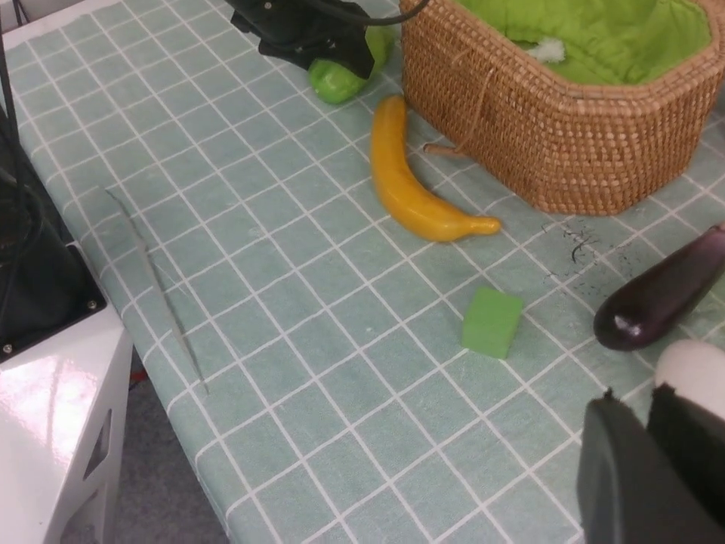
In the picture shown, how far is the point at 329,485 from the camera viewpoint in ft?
1.50

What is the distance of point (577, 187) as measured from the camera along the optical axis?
544 millimetres

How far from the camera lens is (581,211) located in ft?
1.85

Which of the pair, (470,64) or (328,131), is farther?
(328,131)

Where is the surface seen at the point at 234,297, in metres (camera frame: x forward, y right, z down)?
(0.560, -0.105, 0.021)

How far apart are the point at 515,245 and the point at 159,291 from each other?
0.30 m

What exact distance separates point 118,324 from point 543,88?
381mm

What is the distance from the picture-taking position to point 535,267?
1.797 ft

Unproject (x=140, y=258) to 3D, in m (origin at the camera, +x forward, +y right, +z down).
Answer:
(0.593, -0.191, -0.011)

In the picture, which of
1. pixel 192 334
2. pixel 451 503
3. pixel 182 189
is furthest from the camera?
pixel 182 189

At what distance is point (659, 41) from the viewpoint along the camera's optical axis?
1.851 feet

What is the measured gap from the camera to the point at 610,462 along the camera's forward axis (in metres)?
0.09

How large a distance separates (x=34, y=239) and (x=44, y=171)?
21.3 cm

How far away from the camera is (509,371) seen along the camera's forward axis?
495 millimetres

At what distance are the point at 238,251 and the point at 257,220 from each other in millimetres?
38

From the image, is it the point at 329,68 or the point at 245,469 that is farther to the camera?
the point at 329,68

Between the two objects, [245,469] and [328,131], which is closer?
[245,469]

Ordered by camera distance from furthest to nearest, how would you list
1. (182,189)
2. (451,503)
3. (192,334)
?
(182,189), (192,334), (451,503)

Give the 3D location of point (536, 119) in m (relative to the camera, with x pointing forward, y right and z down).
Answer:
(0.509, 0.129, -0.113)

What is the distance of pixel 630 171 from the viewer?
20.71 inches

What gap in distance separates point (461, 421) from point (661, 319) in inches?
6.19

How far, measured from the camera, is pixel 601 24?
2.011 feet

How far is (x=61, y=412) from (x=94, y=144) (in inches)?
11.47
